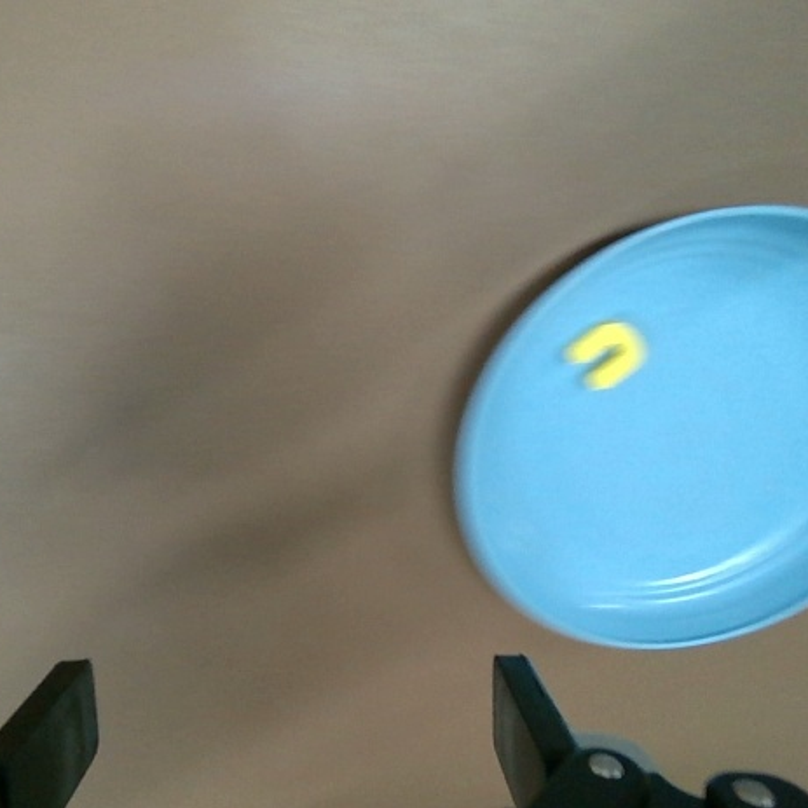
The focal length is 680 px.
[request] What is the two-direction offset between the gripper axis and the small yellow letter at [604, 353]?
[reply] right: 0.118 metres / up: 0.074 metres
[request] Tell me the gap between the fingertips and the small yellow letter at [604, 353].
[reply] approximately 0.181 metres
